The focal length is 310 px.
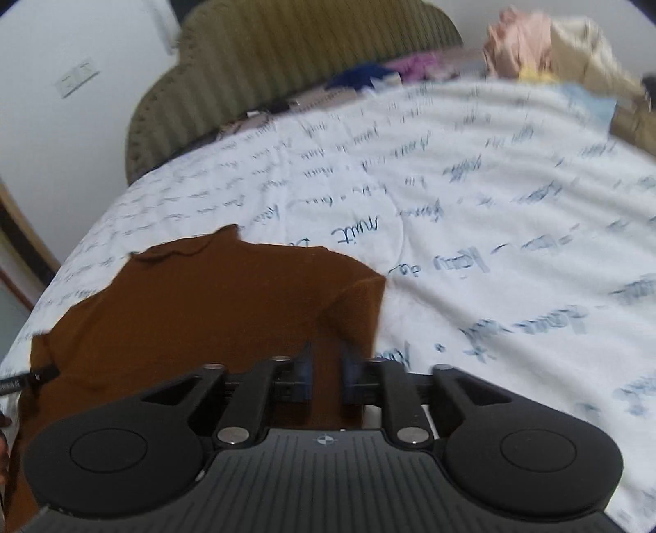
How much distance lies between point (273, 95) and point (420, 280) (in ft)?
3.994

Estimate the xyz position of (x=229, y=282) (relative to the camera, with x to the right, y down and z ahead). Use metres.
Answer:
(-0.083, 0.006, 0.251)

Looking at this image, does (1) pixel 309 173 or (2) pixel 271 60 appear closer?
(1) pixel 309 173

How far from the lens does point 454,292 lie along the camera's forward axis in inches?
7.01

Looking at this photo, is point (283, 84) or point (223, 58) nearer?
point (223, 58)

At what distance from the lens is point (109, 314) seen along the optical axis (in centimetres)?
26.9

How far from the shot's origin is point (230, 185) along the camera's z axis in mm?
422

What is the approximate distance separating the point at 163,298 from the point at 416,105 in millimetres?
448

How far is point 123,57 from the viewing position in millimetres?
732

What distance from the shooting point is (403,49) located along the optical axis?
4.276 ft

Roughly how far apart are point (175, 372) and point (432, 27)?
6.780ft

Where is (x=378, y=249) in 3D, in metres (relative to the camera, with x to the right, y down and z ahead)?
(0.039, -0.020, 0.232)

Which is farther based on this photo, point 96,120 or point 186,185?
point 96,120

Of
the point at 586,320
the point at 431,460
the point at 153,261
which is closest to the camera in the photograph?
the point at 431,460

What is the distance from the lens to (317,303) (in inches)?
8.10

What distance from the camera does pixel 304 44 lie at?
105.0 centimetres

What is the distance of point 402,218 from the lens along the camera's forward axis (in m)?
0.248

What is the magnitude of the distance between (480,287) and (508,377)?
62 mm

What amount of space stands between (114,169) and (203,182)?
811mm

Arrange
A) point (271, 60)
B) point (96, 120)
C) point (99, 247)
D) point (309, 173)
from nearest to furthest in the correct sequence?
point (309, 173) → point (99, 247) → point (96, 120) → point (271, 60)

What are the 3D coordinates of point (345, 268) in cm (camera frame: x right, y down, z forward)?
(1.3, -0.5, 22.2)

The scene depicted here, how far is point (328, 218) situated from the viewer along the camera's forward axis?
281mm

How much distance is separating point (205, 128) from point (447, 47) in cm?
157.9
